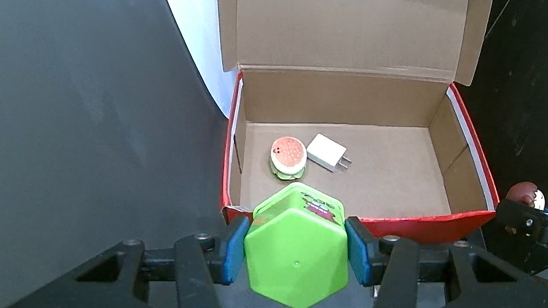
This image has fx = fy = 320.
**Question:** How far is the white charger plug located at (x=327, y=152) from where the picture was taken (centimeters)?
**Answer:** 42.2 centimeters

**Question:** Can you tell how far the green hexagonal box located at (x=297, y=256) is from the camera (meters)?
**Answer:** 0.123 meters

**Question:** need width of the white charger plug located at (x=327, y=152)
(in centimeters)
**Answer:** 4.8 centimeters

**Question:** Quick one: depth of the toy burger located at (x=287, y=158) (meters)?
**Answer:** 0.396 meters

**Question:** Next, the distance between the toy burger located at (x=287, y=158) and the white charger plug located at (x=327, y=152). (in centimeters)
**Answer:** 5.8 centimeters

